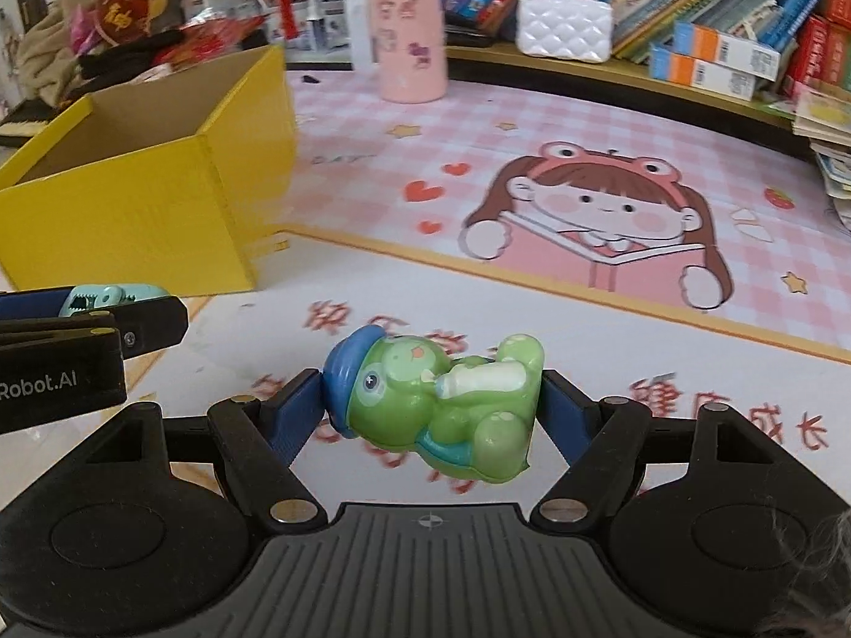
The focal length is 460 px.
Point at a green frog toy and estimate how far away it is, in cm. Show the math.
Position in the image: (466, 413)
Endpoints: (323, 383), (535, 412)
Size in pixels = sqrt((535 - 323)^2 + (412 - 383)^2) = 214 px
Real size ≈ 5.8 cm
Distance from the camera = focal length * real size / size in pixels = 460 * 5.8 / 214 = 12.5 cm
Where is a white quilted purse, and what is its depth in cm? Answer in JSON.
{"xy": [558, 25], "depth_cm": 50.2}
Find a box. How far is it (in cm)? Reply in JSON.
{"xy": [745, 56], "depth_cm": 42.0}
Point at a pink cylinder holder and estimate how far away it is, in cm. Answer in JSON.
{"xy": [404, 0], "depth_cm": 44.3}
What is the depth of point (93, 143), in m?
0.380
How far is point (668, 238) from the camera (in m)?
0.317
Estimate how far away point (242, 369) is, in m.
0.245
